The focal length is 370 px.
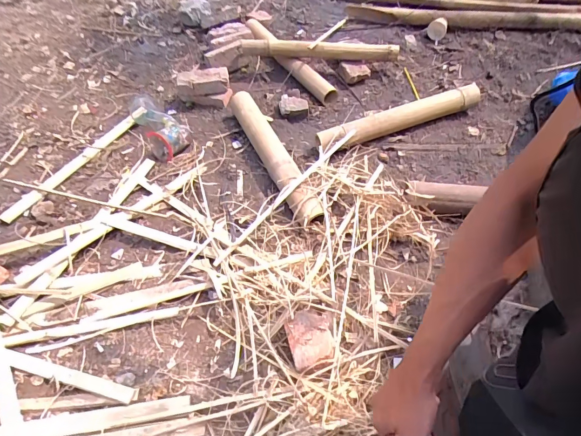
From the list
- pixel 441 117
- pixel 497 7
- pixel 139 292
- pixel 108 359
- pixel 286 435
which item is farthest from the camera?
pixel 497 7

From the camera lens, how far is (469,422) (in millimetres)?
448

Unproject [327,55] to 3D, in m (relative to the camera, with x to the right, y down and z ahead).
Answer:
(0.131, -0.567, 1.301)

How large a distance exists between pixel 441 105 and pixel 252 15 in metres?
0.90

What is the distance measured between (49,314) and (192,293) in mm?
320

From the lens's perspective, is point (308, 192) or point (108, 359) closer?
point (108, 359)

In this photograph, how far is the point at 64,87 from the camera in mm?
1383

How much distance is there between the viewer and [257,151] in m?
1.10

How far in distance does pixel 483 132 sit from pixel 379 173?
0.46 meters

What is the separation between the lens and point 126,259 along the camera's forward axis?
3.046 feet

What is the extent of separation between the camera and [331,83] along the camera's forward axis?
50.38 inches

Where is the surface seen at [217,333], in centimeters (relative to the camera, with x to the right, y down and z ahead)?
(-16.0, 25.2, 81.2)

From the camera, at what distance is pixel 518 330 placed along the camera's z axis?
1.990ft

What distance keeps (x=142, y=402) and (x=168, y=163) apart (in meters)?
0.64

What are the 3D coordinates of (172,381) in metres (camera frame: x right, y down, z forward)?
(-0.236, 0.328, 0.745)

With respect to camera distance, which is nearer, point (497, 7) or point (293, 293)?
point (293, 293)

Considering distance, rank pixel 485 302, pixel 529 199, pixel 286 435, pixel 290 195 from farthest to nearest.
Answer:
1. pixel 290 195
2. pixel 286 435
3. pixel 485 302
4. pixel 529 199

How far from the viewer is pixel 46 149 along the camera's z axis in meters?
1.18

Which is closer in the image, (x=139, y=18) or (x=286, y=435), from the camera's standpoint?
(x=286, y=435)

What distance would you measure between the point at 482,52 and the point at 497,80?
0.20 m

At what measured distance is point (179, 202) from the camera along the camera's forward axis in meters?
1.01

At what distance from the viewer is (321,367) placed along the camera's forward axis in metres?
0.71

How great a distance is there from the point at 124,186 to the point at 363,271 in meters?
0.71
